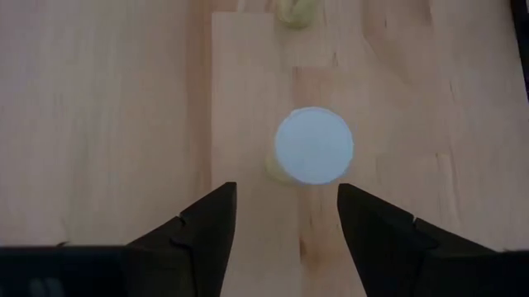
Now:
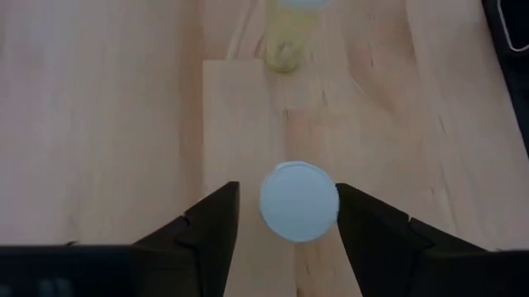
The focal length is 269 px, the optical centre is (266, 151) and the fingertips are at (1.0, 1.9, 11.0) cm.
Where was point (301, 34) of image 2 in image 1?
out of view
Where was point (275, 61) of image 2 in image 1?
[287, 15]
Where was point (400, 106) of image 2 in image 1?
[411, 69]
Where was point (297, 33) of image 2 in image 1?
out of view
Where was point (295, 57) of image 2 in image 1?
[308, 11]
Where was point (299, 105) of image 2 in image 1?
[309, 63]
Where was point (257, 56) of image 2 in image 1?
[268, 9]
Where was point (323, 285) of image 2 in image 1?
[325, 238]
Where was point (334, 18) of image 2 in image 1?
out of view
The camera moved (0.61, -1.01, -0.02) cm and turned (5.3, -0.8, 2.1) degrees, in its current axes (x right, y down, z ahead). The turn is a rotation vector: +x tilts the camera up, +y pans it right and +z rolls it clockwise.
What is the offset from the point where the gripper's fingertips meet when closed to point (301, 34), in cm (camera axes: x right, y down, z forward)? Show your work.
In image 1: out of view, so can't triangulate
Depth by eye: about 12.8 cm
Right of the camera = (x - centre x) * depth / focal length = (301 - 266) * 12.8 / 269 = 1.7 cm
Down from the camera = (y - centre y) * depth / focal length = (34 - 151) * 12.8 / 269 = -5.6 cm
From the fingertips = (right, down, depth) - fingertips = (1.7, -5.6, 12.8) - (1.0, 1.9, 11.0) = (0.7, -7.5, 1.8) cm
Between the fingers? no
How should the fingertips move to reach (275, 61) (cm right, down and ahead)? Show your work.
In image 1: (287, 15)
Lens distortion: small
With the camera's turn undone = (287, 15) rotated by (-5.3, 0.8, -2.1) degrees = (285, 44)
Parallax in y = 44 - 61 = -17 px
Pixels from centre = 44 - 151 = -107 px
Depth = (focal length * move down - pixels from centre * move ahead) / parallax = (269 * (-1.01) - (-107) * (-0.02)) / (-17) = (-271.69 - 2.14) / (-17) = -273.83 / (-17) = 16.1 cm
Right of the camera = (x - centre x) * depth / focal length = (275 - 266) * 16.1 / 269 = 0.5 cm
Down from the camera = (y - centre y) * depth / focal length = (61 - 151) * 16.1 / 269 = -5.4 cm
From the fingertips = (right, down, depth) - fingertips = (0.5, -5.4, 16.1) - (1.0, 1.9, 11.0) = (-0.5, -7.3, 5.1) cm
Between the fingers? no
